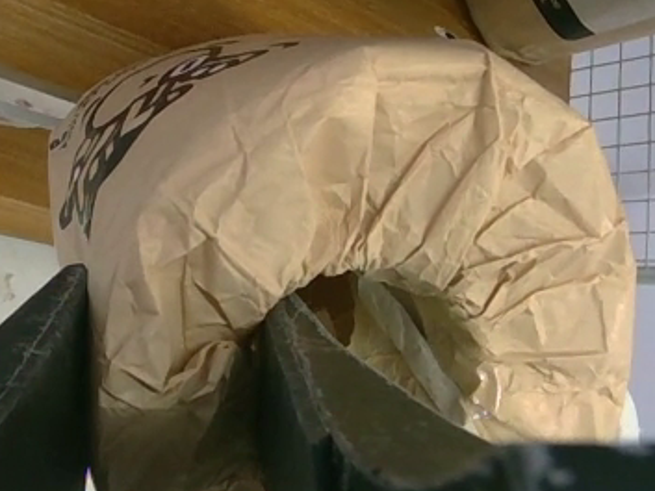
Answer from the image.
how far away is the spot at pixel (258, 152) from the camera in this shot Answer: Estimated at 112 mm.
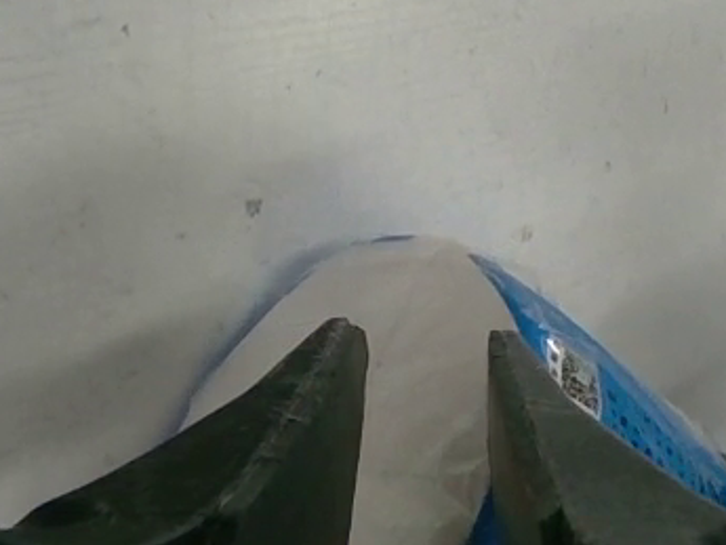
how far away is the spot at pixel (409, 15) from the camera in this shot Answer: Estimated at 258 mm.
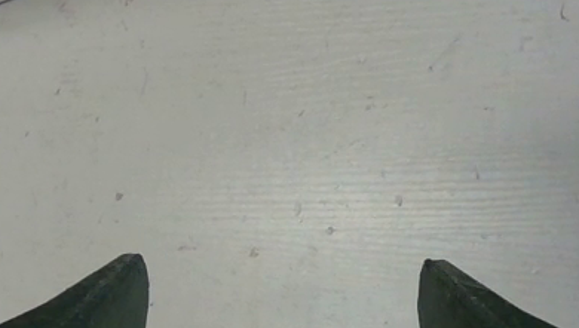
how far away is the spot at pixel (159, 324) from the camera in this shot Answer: Estimated at 353 mm.
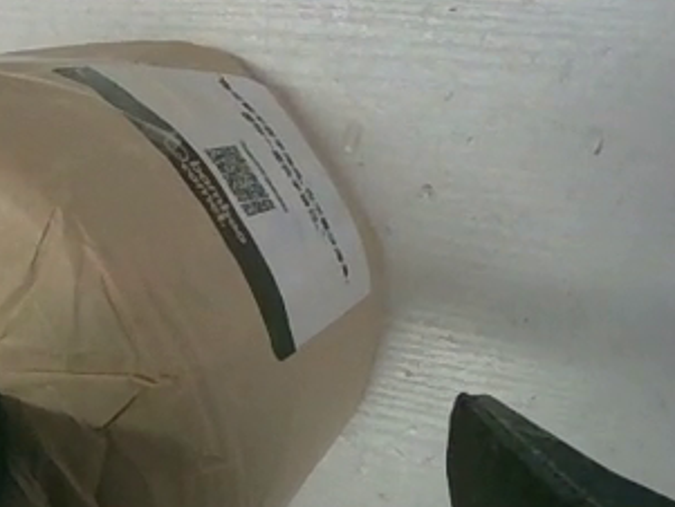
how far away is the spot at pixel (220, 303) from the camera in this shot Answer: Estimated at 151 mm.
